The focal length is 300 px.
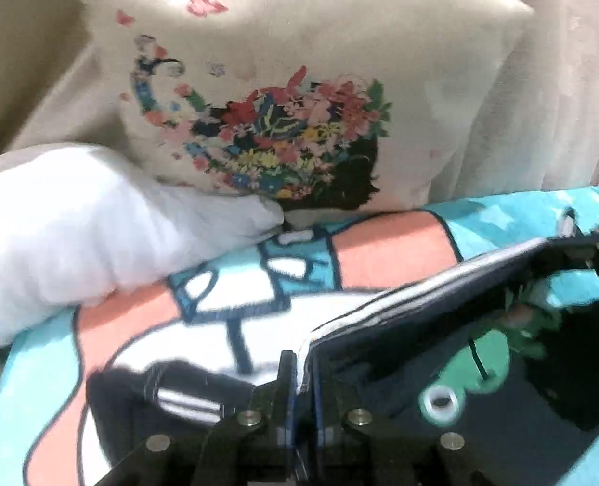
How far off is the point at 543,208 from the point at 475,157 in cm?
12.6

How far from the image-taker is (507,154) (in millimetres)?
358

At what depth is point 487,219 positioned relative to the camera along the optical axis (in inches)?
11.53

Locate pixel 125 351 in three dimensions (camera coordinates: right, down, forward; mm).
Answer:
(-149, 88, 208)

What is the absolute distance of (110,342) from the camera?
21.7cm

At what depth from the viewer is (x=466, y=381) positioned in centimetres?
13.8

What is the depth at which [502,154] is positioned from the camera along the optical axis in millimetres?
358

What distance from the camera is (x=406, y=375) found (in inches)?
5.63

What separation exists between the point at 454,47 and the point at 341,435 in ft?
0.91

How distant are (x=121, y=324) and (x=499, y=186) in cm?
53.1

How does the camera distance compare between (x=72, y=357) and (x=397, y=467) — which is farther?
(x=72, y=357)

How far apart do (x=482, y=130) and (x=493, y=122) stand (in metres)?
0.02

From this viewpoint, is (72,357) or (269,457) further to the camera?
(72,357)

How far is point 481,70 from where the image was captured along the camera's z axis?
210 mm

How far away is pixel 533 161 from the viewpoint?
378mm

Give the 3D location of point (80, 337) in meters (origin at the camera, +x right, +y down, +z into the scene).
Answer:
(-0.219, 0.086, 0.222)

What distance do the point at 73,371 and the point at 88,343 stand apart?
1.31 inches

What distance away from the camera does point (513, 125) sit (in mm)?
322

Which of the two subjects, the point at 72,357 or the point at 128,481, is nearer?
the point at 128,481

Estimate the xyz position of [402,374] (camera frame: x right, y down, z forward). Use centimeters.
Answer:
(5.7, 7.1, 14.3)

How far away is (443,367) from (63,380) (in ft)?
1.02
